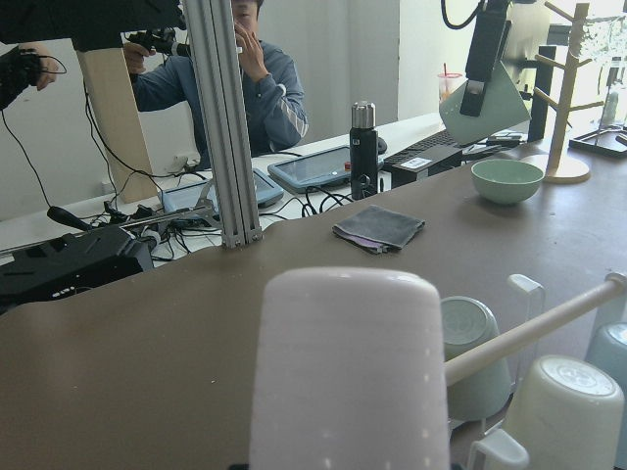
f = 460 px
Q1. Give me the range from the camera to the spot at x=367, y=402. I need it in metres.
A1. Its depth is about 0.101 metres.

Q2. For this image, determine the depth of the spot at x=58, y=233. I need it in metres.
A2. Close to 1.108 metres.

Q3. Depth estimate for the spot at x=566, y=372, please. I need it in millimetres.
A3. About 300 millimetres.

